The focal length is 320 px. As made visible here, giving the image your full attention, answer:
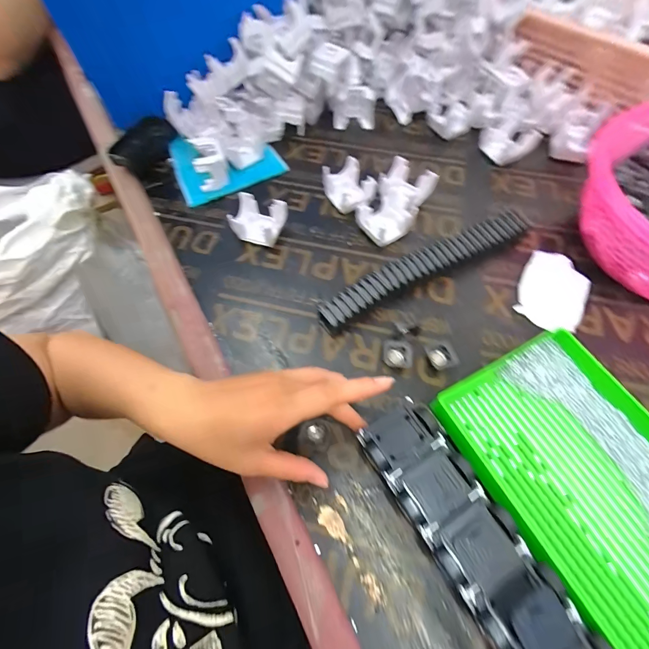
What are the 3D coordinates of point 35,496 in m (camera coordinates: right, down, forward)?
(-0.187, 0.111, 0.201)

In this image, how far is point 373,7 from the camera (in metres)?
0.486

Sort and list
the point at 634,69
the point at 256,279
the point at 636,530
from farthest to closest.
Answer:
the point at 634,69 > the point at 256,279 > the point at 636,530

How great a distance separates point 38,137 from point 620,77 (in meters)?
1.122

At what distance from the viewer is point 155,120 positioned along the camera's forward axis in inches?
18.65

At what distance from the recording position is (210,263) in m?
0.390

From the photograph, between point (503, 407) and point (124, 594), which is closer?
point (124, 594)

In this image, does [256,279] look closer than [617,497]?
No

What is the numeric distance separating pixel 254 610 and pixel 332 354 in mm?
300

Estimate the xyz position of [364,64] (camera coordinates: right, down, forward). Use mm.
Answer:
(61, -404, 505)

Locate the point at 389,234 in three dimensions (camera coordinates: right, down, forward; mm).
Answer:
(80, -110, 398)

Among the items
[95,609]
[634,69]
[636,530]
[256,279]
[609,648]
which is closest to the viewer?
[95,609]

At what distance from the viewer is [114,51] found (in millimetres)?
455

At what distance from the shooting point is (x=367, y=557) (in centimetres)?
26.0

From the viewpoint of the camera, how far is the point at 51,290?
0.472 metres

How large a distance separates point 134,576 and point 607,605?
1.105ft

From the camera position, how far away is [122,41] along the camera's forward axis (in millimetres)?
425

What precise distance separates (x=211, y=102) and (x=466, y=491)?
0.547 metres

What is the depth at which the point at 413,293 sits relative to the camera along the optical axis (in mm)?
370

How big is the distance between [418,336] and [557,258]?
7.41 inches

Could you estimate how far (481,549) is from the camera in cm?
22.7

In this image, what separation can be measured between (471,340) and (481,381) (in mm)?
70
